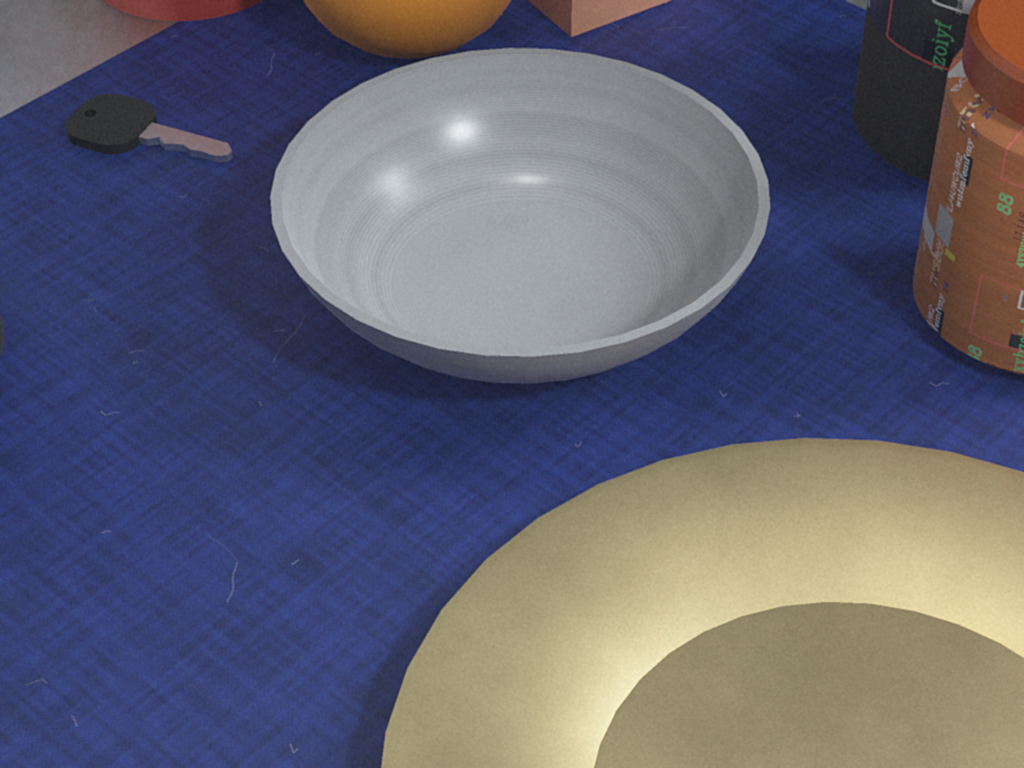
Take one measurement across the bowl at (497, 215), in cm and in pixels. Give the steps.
Real size ≈ 13.3 cm
Edge pixels: (272, 215), (767, 215)
Size in pixels = 767 - 272 = 495 px
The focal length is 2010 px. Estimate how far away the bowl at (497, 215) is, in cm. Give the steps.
Depth = focal length * real size / size in pixels = 2010 * 13.3 / 495 = 54.0 cm
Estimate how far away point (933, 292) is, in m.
0.547
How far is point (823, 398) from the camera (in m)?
0.541
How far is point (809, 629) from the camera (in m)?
0.478
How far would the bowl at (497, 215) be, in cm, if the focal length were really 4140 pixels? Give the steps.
Depth = focal length * real size / size in pixels = 4140 * 13.3 / 495 = 111.2 cm
